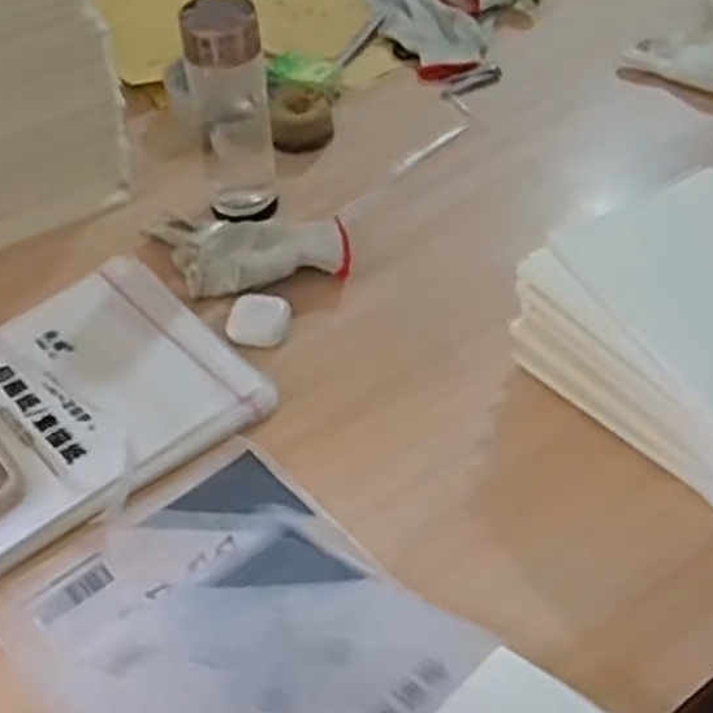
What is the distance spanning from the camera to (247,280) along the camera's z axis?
775 millimetres

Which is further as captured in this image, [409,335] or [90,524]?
[409,335]

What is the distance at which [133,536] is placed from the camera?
635 millimetres

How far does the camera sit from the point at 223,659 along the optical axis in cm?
53.4

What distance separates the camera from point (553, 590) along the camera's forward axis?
60.4cm

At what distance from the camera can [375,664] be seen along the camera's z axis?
1.739ft

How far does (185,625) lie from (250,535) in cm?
8.7

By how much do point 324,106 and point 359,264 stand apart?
0.22 m

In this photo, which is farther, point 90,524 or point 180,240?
point 180,240

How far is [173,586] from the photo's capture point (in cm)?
61.2

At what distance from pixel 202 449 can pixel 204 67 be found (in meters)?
0.31

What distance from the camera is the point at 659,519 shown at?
2.068ft

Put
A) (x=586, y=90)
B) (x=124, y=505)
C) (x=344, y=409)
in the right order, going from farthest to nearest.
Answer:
(x=586, y=90) > (x=344, y=409) > (x=124, y=505)

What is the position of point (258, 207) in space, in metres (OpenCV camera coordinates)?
(-0.093, -0.138, 0.885)

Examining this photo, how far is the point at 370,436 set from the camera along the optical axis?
0.70m

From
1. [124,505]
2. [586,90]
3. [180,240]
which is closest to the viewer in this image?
[124,505]

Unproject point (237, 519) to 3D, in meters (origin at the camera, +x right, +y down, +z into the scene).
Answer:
(-0.084, 0.116, 0.647)

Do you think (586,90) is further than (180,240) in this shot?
Yes

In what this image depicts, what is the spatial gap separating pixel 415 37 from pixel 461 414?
0.51m

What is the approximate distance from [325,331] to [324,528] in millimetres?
193

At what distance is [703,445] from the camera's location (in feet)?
1.91

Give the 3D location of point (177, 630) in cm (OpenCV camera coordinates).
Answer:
(-11.2, 17.1, 56.7)

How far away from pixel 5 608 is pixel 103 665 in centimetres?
9.7
